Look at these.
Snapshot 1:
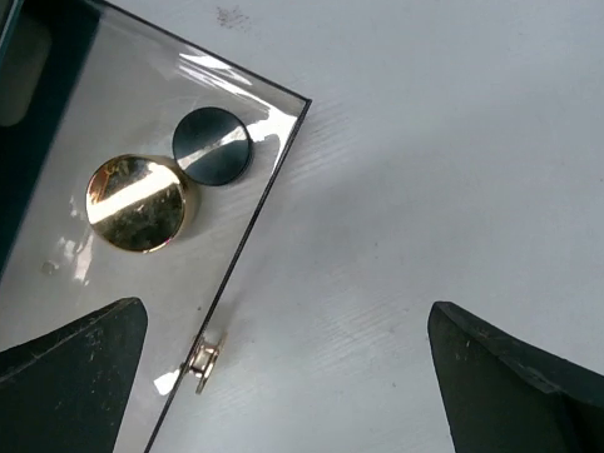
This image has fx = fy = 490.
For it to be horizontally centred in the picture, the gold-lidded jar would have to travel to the right.
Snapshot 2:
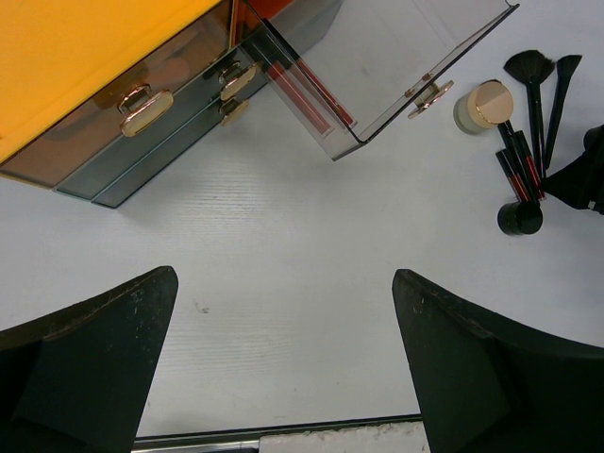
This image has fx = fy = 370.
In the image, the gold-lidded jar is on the right.
